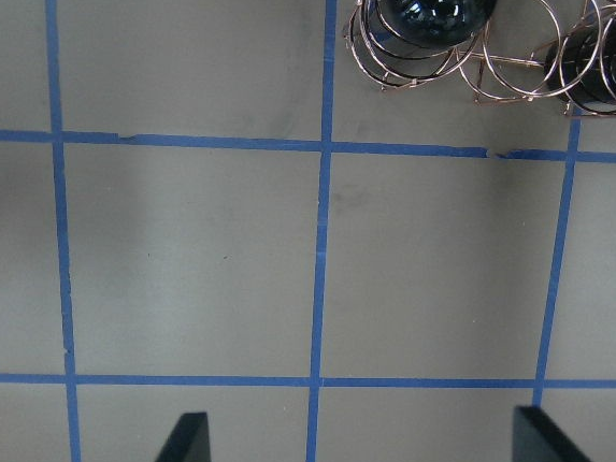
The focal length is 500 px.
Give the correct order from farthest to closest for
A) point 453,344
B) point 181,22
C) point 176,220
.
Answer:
point 453,344
point 176,220
point 181,22

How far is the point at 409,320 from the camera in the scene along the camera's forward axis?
1.638 feet

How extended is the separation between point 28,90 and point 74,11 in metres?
0.081

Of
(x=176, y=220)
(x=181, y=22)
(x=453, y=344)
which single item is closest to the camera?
(x=181, y=22)

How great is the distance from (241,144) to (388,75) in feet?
0.488

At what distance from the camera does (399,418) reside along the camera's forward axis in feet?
1.709

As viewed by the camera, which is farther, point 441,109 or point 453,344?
point 453,344

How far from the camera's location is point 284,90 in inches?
17.82

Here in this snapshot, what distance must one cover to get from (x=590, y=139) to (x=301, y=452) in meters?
0.431

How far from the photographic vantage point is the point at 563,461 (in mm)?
112

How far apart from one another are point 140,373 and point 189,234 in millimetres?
153

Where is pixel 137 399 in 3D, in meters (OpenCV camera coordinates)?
(-0.174, 0.171, 0.510)

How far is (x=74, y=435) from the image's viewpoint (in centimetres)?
51.6

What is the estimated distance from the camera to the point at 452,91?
17.91 inches

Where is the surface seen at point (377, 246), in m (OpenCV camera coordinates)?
(0.068, 0.015, 0.483)

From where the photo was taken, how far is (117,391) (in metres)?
0.508

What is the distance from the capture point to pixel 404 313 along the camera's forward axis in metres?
0.498

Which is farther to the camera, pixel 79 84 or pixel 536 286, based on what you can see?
pixel 536 286

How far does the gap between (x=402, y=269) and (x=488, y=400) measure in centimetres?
17.5

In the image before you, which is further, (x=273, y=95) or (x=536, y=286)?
(x=536, y=286)

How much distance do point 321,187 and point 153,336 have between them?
223 millimetres

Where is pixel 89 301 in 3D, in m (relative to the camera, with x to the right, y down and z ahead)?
(-0.212, 0.068, 0.489)

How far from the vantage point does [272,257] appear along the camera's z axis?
484 mm
